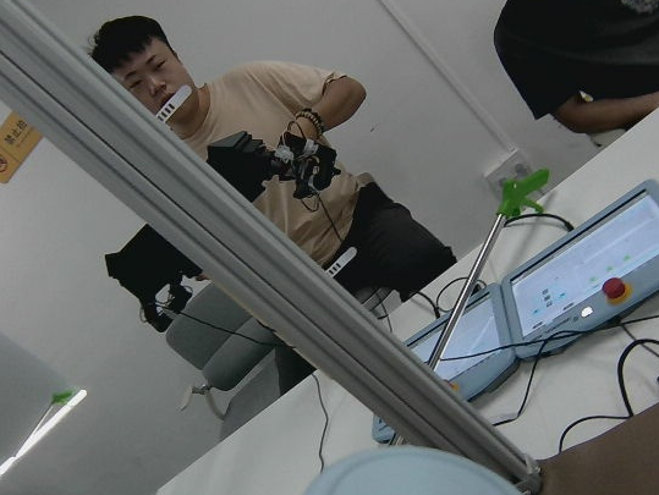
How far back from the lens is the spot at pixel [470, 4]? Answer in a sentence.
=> The spot at pixel [470, 4] is at a depth of 212.5cm.
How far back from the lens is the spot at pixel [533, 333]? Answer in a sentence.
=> The spot at pixel [533, 333] is at a depth of 85.1cm.
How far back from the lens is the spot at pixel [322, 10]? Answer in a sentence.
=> The spot at pixel [322, 10] is at a depth of 216.8cm.
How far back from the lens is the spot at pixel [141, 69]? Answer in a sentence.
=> The spot at pixel [141, 69] is at a depth of 133.7cm.
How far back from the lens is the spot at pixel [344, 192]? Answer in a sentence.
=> The spot at pixel [344, 192] is at a depth of 158.7cm.
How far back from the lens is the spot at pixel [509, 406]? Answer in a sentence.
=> The spot at pixel [509, 406] is at a depth of 82.3cm.
